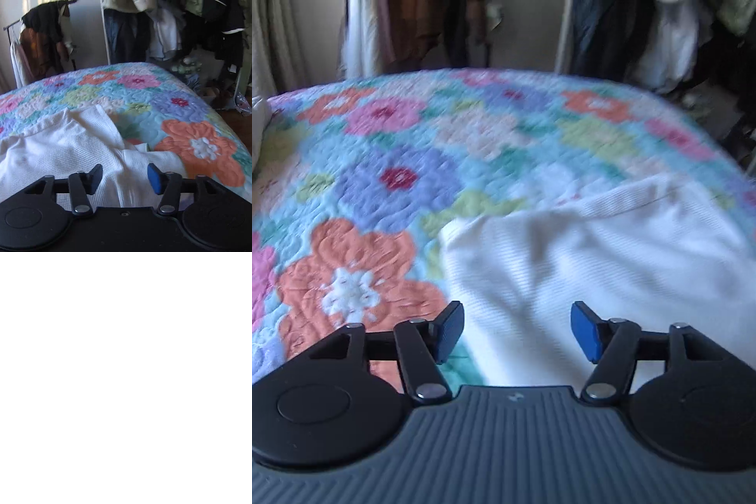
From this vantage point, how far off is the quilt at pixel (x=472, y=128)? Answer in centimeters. 41.8
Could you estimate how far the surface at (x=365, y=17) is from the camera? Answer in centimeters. 58.8
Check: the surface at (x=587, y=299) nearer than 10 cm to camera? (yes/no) no
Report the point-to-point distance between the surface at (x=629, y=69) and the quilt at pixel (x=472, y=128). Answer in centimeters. 90.9
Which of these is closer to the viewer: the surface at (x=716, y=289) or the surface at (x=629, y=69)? surface at (x=716, y=289)
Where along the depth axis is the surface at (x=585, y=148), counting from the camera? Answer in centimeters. 40.9
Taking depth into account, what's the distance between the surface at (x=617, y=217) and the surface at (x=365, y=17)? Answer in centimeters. 92.5
